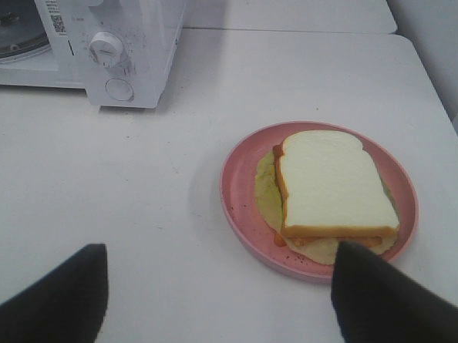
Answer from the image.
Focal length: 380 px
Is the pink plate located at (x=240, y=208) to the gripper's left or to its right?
Easy: right.

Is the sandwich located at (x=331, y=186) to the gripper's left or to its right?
Easy: right.

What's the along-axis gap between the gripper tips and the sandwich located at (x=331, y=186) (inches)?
Approximately 10.1 inches.

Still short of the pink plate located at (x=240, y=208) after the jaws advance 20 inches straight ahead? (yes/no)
No

